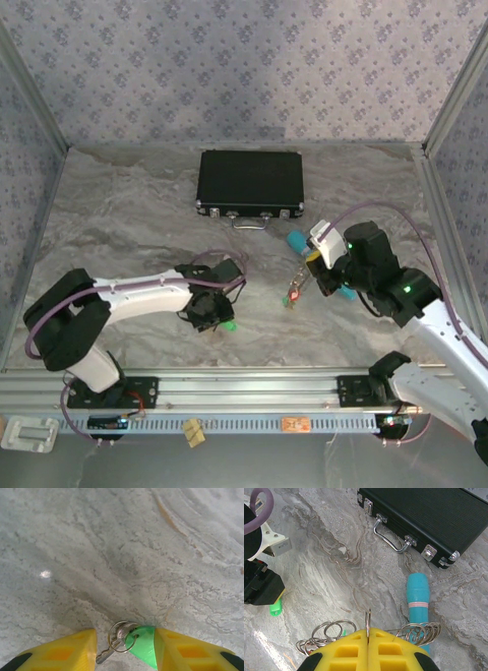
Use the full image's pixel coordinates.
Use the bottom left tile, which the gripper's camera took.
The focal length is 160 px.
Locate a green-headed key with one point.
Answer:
(143, 641)

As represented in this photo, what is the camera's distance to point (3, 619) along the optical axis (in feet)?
0.265

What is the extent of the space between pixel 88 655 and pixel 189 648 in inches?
1.86

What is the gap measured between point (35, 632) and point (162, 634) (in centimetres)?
6.9

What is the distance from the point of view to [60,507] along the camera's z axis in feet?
0.210

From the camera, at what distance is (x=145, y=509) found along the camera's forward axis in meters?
0.069

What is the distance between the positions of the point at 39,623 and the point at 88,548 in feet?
0.162

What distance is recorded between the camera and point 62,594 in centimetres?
8.0

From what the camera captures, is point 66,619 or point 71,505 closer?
point 71,505

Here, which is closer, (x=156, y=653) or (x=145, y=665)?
(x=156, y=653)

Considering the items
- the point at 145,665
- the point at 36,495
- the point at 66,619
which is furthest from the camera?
the point at 145,665

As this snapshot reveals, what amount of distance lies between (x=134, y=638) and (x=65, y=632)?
0.134 feet

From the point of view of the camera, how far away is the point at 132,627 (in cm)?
9.4

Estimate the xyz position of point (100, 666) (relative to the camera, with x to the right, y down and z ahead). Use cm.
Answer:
(-1.5, 5.9, 10.5)

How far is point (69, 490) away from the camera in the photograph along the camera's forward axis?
0.203 feet

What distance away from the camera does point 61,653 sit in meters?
0.074

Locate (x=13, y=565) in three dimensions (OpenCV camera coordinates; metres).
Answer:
(-0.049, -0.006, 0.071)

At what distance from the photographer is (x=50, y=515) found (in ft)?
0.212
